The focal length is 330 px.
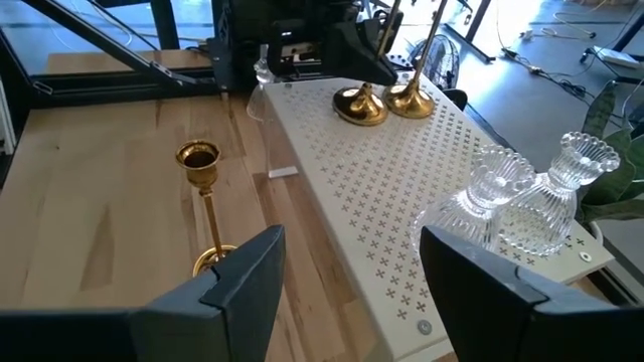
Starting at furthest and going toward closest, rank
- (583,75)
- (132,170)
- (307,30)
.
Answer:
1. (583,75)
2. (132,170)
3. (307,30)

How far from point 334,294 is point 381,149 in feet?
0.595

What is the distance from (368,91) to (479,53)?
3.245 m

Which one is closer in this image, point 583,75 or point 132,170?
point 132,170

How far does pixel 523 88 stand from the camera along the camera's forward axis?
271.3cm

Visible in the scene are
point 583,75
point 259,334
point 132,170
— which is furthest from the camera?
point 583,75

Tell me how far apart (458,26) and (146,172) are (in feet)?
12.257

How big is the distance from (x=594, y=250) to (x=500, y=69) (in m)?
3.120

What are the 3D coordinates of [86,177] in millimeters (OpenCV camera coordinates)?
(-340, -5, 450)

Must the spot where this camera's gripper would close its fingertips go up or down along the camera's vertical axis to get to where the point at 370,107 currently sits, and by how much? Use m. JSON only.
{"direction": "up", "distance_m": 0.101}

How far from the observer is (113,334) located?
3.4cm

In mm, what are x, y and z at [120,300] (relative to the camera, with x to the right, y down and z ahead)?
(-225, 129, 347)

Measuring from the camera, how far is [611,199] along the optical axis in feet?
1.097

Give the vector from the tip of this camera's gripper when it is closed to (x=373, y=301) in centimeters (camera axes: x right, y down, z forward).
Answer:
(2.0, 6.4, 11.4)

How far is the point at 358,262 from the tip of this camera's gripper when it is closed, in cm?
14.0

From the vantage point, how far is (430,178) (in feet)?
1.030

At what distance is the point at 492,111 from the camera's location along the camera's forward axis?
94.66 inches

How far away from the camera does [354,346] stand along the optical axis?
349mm

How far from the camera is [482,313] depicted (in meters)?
0.072

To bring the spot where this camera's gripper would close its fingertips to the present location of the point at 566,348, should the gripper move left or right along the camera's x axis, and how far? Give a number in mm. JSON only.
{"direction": "right", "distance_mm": 27}

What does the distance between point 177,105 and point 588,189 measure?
62.0cm

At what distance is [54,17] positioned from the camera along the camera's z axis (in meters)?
0.452

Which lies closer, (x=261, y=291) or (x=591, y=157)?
(x=261, y=291)

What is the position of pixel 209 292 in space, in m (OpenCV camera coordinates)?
(-0.023, 0.021, 0.062)

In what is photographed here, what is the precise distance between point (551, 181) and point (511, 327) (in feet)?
0.803

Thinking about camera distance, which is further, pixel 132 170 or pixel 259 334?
pixel 132 170

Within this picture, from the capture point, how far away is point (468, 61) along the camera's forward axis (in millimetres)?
2944
